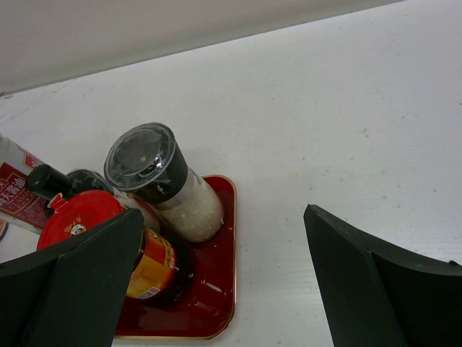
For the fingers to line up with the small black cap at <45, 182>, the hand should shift 138 mm to the left.
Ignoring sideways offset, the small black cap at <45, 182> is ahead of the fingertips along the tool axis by 55 mm.
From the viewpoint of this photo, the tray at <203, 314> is 270 mm away.
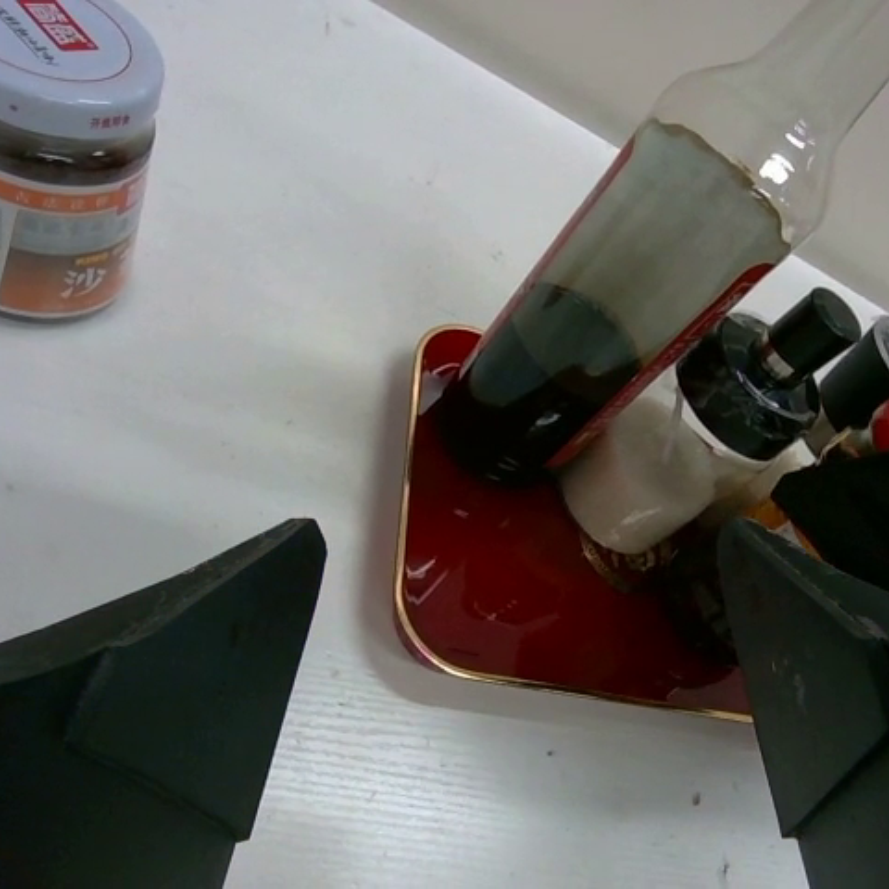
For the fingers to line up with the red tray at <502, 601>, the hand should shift 10 mm to the left.
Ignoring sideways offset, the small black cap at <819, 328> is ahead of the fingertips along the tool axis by 113 mm.
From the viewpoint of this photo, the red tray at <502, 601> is 292 mm away.
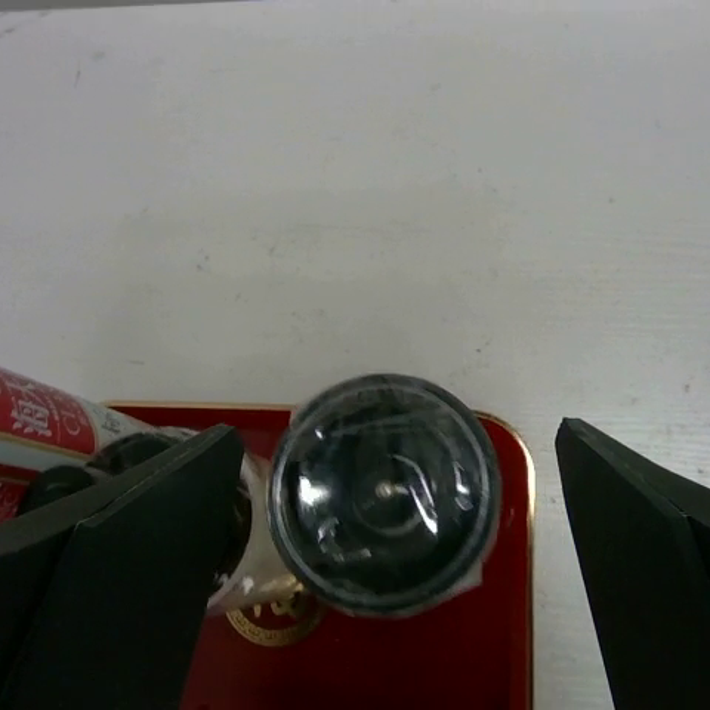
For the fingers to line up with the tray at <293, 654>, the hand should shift 51 mm to the left.
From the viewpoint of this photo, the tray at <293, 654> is 262 mm away.
